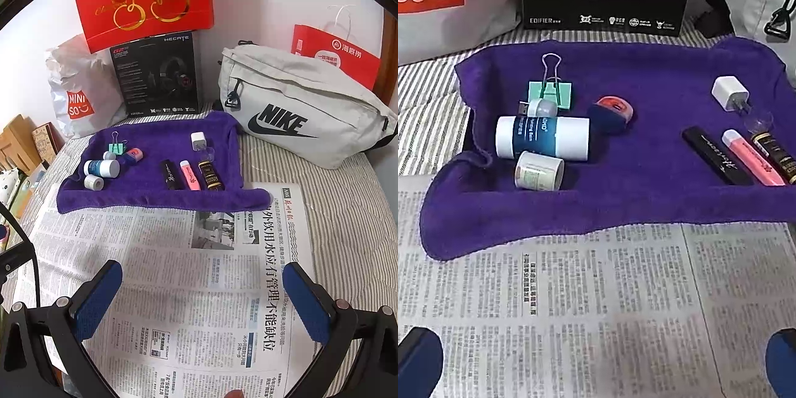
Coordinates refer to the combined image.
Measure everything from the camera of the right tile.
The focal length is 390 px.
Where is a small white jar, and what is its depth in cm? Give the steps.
Position in the image: (538, 170)
Endpoints: (514, 169), (562, 176)
Apparent size = √((562 − 514)² + (176 − 169)²) = 49 px
True size ≈ 3.7 cm
Distance = focal length × true size / apparent size = 390 × 3.7 / 49 = 29.4 cm
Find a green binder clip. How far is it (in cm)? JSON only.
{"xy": [552, 90], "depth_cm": 35.7}
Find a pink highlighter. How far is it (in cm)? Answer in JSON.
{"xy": [752, 155], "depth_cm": 33.5}
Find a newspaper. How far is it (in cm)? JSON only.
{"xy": [584, 351], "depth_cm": 23.8}
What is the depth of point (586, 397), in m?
0.219
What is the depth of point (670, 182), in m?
0.323
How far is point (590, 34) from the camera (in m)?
0.467
